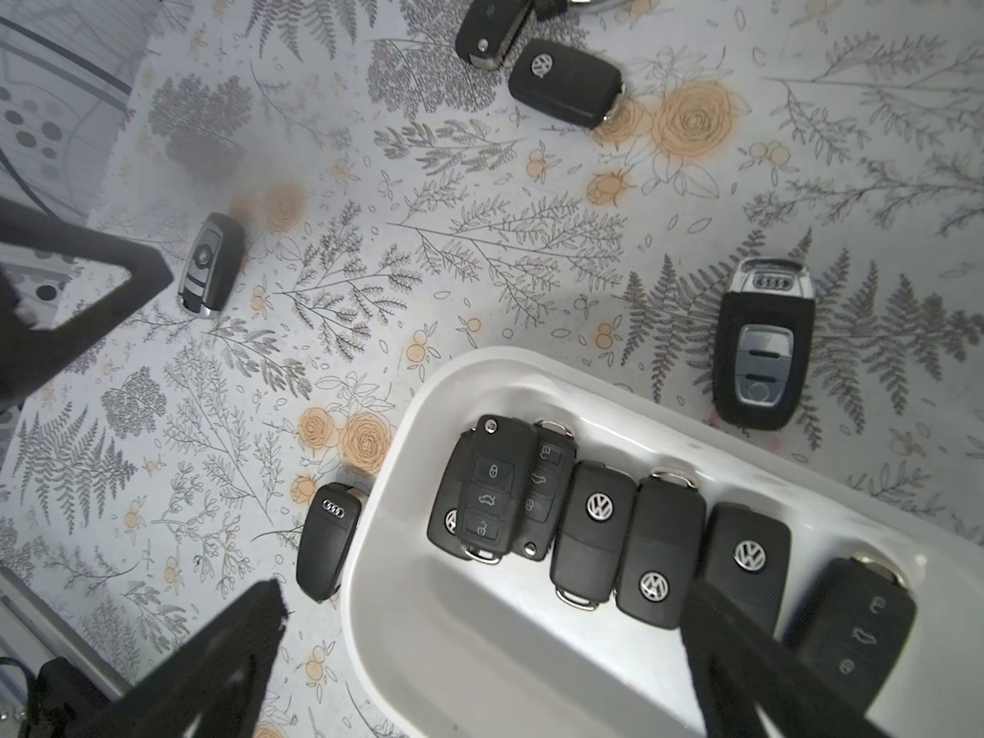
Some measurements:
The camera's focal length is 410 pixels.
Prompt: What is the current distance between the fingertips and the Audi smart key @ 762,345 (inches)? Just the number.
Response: 7.0

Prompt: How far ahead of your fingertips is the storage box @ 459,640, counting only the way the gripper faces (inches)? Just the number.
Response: 3.2

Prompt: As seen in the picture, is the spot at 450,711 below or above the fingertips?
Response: below

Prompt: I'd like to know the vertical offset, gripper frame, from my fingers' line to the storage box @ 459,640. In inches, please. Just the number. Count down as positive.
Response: 5.6

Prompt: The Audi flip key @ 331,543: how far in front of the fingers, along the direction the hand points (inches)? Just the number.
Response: 4.6

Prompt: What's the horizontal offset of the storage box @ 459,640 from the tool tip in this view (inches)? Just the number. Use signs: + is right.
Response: -0.5

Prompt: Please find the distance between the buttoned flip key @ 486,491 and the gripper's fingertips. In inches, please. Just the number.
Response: 4.5

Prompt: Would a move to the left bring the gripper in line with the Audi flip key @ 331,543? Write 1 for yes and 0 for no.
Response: 1

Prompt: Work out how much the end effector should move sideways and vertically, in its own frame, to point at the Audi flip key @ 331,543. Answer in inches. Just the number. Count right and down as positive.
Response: (-3.6, 4.5)

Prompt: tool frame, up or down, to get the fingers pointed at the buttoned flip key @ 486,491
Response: down

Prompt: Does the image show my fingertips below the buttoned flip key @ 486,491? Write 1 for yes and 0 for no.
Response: 1

